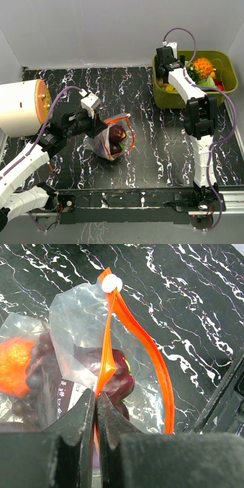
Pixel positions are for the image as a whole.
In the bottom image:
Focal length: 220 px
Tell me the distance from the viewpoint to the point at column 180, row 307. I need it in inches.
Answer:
18.8 inches
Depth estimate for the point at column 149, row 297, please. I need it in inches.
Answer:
17.9 inches
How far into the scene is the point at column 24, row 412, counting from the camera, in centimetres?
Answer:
30.0 centimetres
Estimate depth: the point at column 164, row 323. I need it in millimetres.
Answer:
449 millimetres
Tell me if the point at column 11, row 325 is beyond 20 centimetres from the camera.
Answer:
yes
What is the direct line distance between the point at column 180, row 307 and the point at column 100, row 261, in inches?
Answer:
7.5 inches
